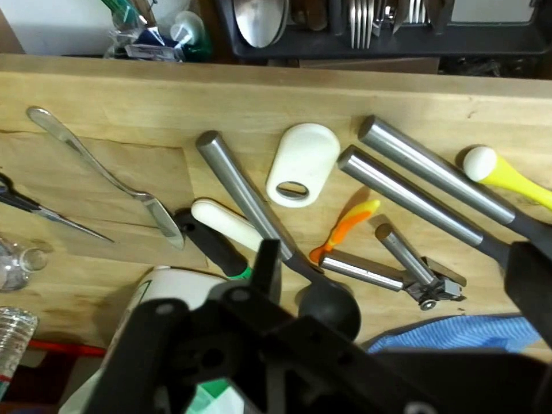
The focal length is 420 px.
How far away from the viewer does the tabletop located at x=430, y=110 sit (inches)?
I'd estimate 12.1 inches.

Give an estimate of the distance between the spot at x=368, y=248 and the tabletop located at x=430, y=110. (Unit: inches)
roughly 7.7 inches

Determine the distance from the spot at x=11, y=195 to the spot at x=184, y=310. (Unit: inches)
Somewhere around 16.4 inches.

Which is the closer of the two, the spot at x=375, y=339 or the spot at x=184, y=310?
The spot at x=184, y=310 is the nearer one.

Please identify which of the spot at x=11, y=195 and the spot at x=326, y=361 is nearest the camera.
The spot at x=326, y=361, it seems.

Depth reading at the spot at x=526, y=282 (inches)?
The camera is 5.4 inches from the spot at x=526, y=282.

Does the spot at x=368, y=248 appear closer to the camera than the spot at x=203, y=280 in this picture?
Yes.

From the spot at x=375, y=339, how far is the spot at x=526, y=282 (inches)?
Approximately 22.1 inches.

